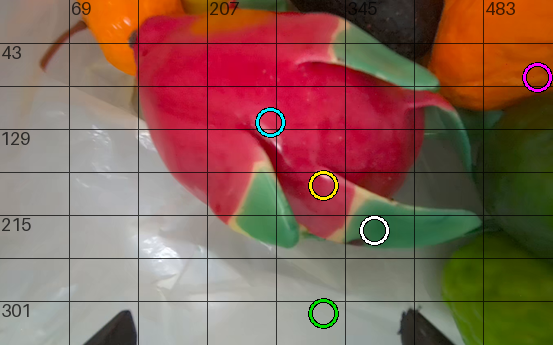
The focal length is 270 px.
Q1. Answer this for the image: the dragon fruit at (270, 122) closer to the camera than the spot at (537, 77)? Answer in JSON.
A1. {"answer": true}

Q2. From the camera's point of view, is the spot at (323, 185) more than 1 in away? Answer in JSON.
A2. {"answer": true}

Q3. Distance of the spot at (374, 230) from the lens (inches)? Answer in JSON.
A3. {"answer_in": 3.6}

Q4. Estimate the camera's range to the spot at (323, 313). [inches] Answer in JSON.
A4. {"answer_in": 7.4}

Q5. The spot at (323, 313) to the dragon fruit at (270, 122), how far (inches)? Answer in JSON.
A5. {"answer_in": 5.9}

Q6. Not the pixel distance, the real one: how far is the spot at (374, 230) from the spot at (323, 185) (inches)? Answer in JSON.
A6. {"answer_in": 0.9}

